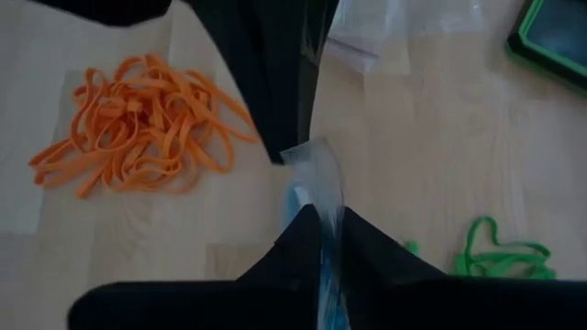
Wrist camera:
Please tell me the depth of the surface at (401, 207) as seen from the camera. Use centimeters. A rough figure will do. 24 cm.
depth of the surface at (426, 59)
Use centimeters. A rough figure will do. 27 cm.
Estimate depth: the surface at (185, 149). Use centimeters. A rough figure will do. 24 cm.
